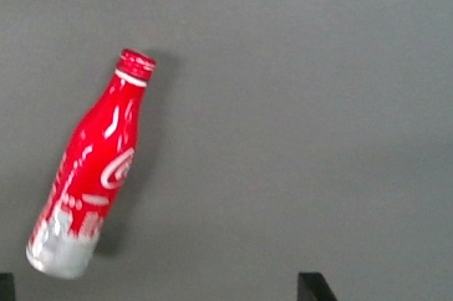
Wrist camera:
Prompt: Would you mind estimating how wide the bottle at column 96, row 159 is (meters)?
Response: Approximately 0.052 meters.

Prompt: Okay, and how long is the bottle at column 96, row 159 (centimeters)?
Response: Approximately 18.9 centimeters.

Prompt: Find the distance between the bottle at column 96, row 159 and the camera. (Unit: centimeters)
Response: Approximately 36.9 centimeters.

